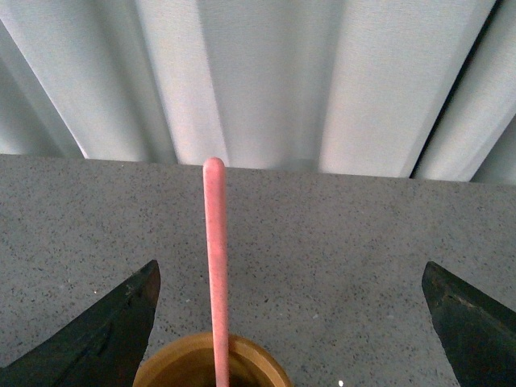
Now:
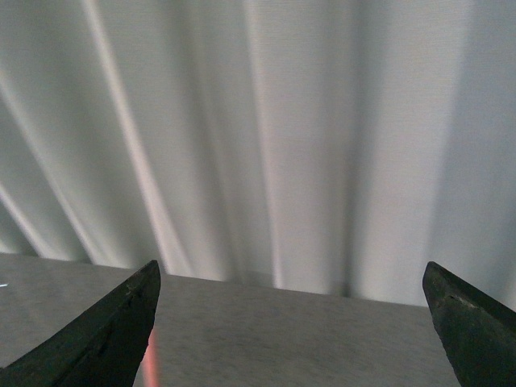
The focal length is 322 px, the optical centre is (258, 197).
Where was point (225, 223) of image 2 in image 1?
[2, 79]
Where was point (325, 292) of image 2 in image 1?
[138, 160]
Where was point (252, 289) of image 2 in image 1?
[54, 160]
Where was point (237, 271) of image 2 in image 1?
[47, 144]
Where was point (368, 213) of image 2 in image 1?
[150, 51]
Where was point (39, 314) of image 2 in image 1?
out of view
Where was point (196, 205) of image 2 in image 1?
out of view
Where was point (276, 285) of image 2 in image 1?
[83, 156]
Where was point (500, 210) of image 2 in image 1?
[297, 46]
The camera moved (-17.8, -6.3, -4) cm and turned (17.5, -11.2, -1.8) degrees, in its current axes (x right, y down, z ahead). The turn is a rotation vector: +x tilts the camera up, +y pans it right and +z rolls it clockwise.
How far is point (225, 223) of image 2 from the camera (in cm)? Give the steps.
Match in image 1: (2, 79)
Lens distortion: small
Without the rotation = (2, 79) rotated by (-17.5, 11.2, 1.8) degrees = (105, 184)
Shift in x = 105 − 225 = -120 px
Pixels from centre = 105 − 258 = -153 px
Depth = (focal length × move right − pixels from centre × move ahead) ÷ shift = (322 × (-17.8) − (-153) × (-4)) ÷ (-120) = (-5731.6 − 612) ÷ (-120) = -6343.6 ÷ (-120) = 52.9 cm
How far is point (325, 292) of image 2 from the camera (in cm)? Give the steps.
Match in image 1: (138, 160)
Lens distortion: small
Without the rotation = (138, 160) rotated by (-17.5, 11.2, 1.8) degrees = (205, 256)
Shift in x = 205 − 325 = -120 px
Pixels from centre = 205 − 258 = -53 px
Depth = (focal length × move right − pixels from centre × move ahead) ÷ shift = (322 × (-17.8) − (-53) × (-4)) ÷ (-120) = (-5731.6 − 212) ÷ (-120) = -5943.6 ÷ (-120) = 49.5 cm
